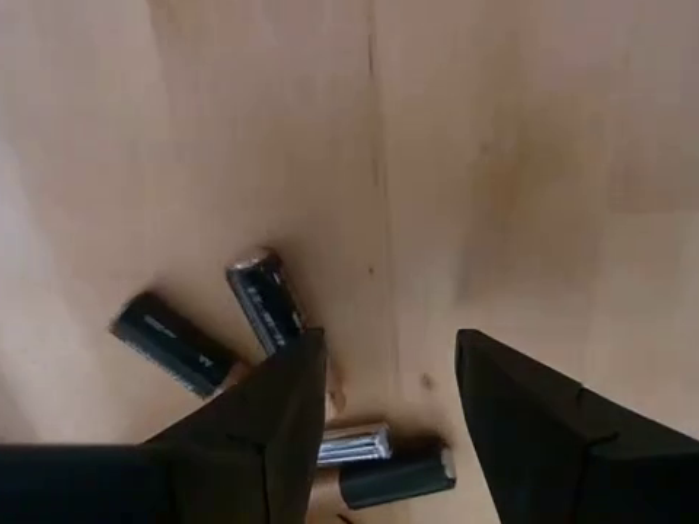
Input: How far from the camera would you say the spot at pixel x=271, y=300 is (inches)?
Output: 4.6 inches
Input: How far from the camera would you say the spot at pixel x=249, y=240 is (inches)?
Output: 4.7 inches
Input: What is the true 3D distance from the spot at pixel x=105, y=124 to the spot at pixel x=391, y=326 (inches)?
Output: 3.4 inches
Input: Out of the spot at pixel x=374, y=433 and the spot at pixel x=246, y=150, which is closer in?
Output: the spot at pixel x=246, y=150
Input: What's the camera's distance to the spot at pixel x=549, y=245 (inches)?
Output: 4.2 inches
Input: please estimate depth for the spot at pixel x=105, y=124
(Unit: inches)
Output: 4.5 inches
Input: Is the spot at pixel x=391, y=326 at less than 10 inches from the camera? Yes or no?
Output: yes
